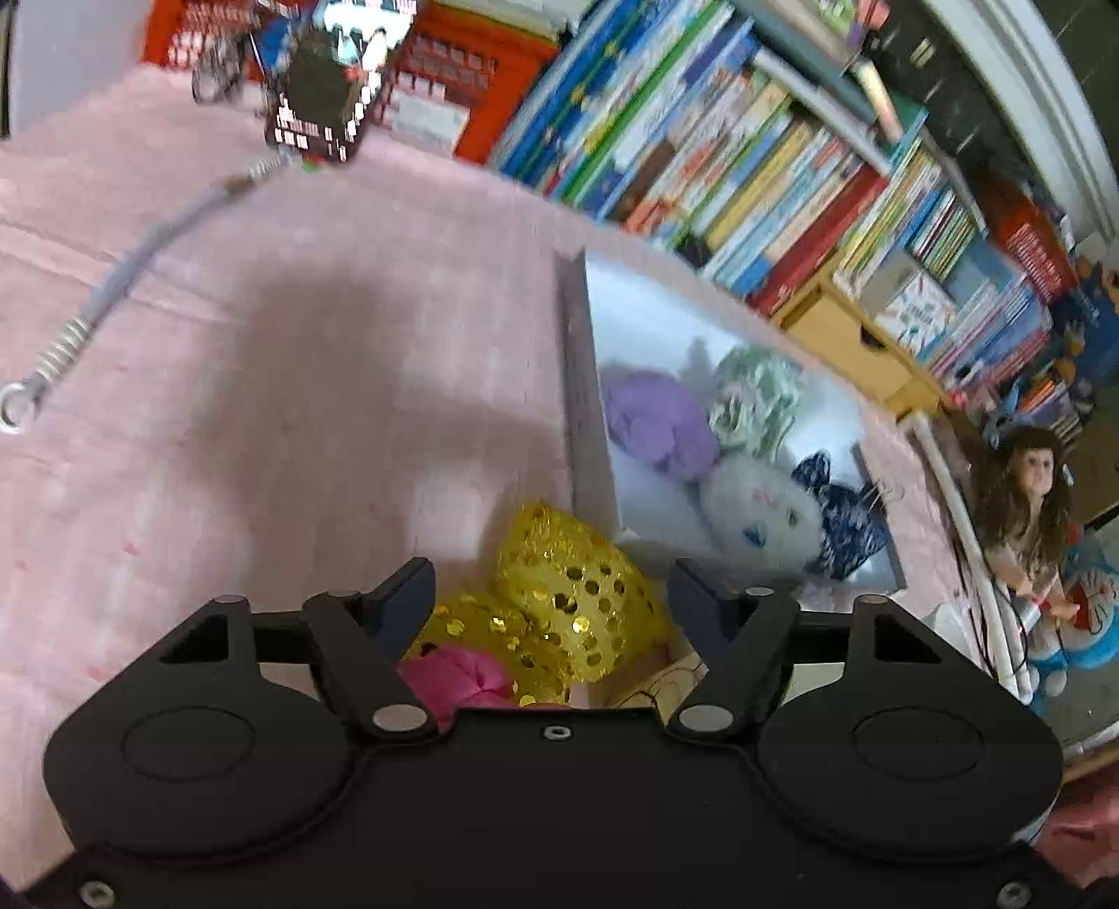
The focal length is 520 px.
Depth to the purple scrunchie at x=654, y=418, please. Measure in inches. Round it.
~11 in
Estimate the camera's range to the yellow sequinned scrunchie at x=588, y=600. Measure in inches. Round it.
~7 in
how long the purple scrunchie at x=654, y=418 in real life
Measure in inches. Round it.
~3 in
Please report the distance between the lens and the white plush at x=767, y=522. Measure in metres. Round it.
~0.27 m
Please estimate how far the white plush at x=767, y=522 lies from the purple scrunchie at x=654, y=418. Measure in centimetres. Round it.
~9 cm
